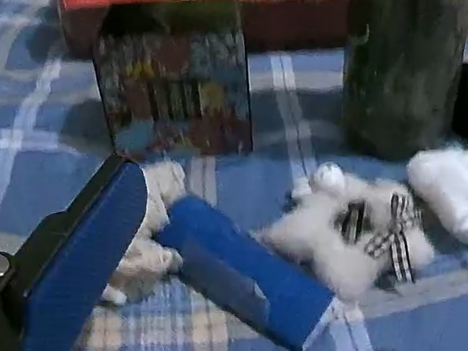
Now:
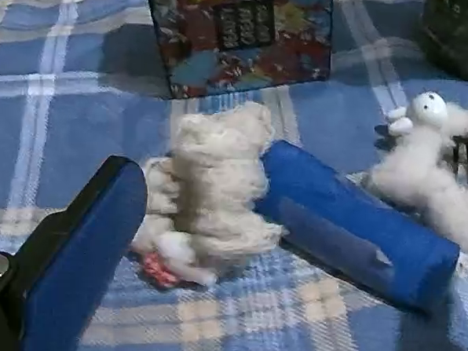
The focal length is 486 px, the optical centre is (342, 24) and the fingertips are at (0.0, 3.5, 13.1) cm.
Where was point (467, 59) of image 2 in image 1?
[380, 139]
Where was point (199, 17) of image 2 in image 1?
[136, 91]
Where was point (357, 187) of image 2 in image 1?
[253, 238]
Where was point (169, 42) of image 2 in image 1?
[112, 111]
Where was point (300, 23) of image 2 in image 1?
[221, 101]
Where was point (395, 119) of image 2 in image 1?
[297, 186]
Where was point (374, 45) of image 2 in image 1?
[297, 127]
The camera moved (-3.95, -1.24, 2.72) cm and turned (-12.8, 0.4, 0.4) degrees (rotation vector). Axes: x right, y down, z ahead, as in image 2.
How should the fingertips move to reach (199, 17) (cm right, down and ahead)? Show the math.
Match in image 1: (136, 91)
Lens distortion: too large to triangulate
Depth ≈ 17.3 cm
Right of the camera = (x - centre x) * depth / focal length = (199 - 342) * 17.3 / 486 = -5.1 cm
Down from the camera = (y - centre y) * depth / focal length = (17 - 24) * 17.3 / 486 = -0.2 cm
Offset = (right, down, depth) - fingertips = (-5.1, -0.2, 17.3) - (0.0, 3.5, 13.1) = (-5.1, -3.7, 4.2) cm
Would closing now pinch that exact spot? no
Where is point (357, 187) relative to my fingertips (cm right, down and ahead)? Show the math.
Match in image 1: (253, 238)
Lens distortion: too large to triangulate
Depth ≈ 15.0 cm
Right of the camera ≈ 0.5 cm
Down from the camera ≈ 5.2 cm
Offset = (right, down, depth) - fingertips = (0.5, 5.2, 15.0) - (0.0, 3.5, 13.1) = (0.5, 1.7, 1.9) cm
Would closing now pinch that exact spot? no
